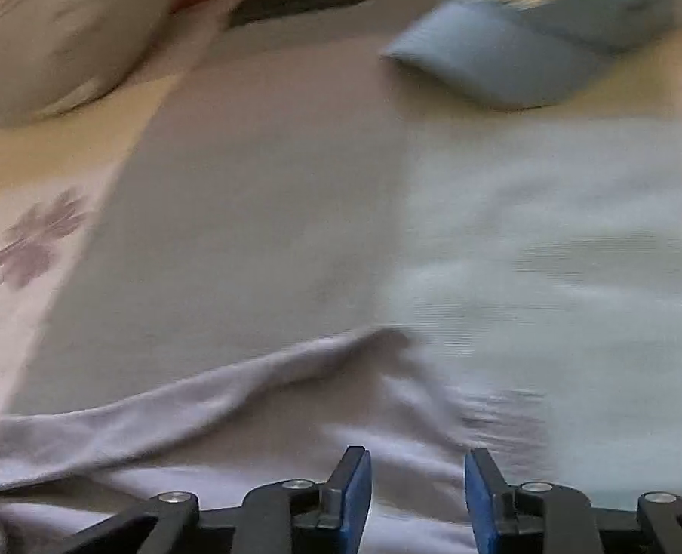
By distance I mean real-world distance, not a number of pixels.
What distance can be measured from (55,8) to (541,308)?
0.601m

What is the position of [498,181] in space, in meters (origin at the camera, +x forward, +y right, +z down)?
(0.311, 0.089, -0.056)

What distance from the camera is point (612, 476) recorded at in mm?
193

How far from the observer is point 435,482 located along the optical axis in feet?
0.682

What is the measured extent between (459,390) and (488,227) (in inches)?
3.83

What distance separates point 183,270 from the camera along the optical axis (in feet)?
1.093

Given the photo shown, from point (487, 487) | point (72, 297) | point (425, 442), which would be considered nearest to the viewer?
point (487, 487)

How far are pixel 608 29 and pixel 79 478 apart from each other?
0.440 metres

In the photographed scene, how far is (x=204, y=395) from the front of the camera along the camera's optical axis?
0.884 ft

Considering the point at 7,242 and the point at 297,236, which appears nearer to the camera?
the point at 297,236

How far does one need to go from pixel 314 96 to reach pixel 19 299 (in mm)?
270

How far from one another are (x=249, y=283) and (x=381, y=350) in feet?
0.304

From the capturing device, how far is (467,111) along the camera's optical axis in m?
0.356

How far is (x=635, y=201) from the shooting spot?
0.276 m

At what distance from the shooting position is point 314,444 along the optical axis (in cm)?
23.7

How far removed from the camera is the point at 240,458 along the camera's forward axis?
0.795 ft

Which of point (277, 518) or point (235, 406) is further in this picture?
point (235, 406)

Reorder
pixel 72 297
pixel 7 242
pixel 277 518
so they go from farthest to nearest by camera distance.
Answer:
pixel 7 242
pixel 72 297
pixel 277 518

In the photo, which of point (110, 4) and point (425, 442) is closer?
point (425, 442)

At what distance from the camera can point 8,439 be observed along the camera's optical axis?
0.281 m

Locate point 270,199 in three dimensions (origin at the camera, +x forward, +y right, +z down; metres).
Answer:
(0.352, -0.045, -0.049)

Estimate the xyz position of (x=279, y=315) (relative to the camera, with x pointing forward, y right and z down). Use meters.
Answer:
(0.288, -0.032, 0.019)

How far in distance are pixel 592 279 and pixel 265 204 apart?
0.199 m
